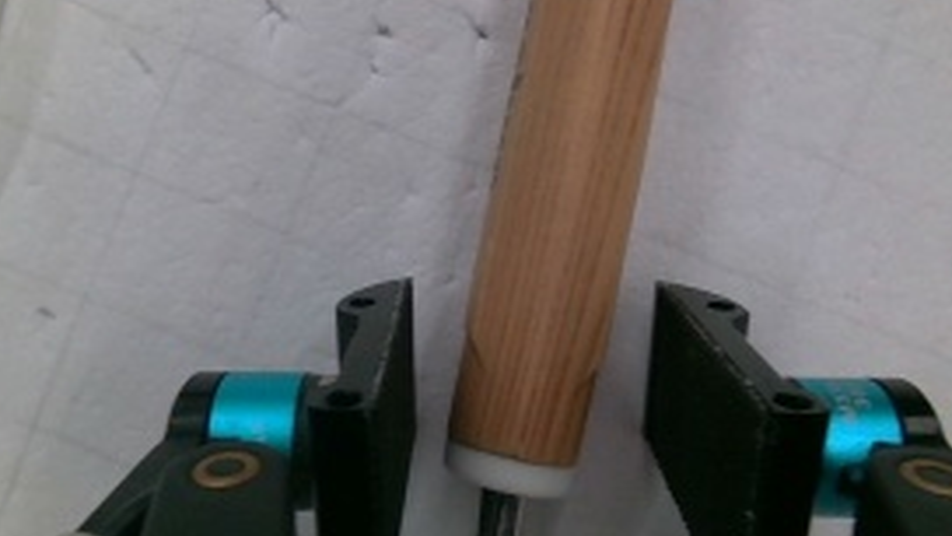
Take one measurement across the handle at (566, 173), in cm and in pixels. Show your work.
Actual size ≈ 1.7 cm
Edges: (500, 160), (637, 187)
Size in pixels = √((637 - 500)² + (187 - 160)²) = 140 px
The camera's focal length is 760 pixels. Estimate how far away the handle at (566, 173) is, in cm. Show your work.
Distance from the camera = focal length × actual size / size in pixels = 760 × 1.7 / 140 = 9.2 cm
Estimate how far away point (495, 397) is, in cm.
8.9
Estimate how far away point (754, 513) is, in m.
0.071
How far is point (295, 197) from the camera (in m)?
0.111
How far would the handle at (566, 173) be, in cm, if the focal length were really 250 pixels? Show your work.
Distance from the camera = focal length × actual size / size in pixels = 250 × 1.7 / 140 = 3.0 cm
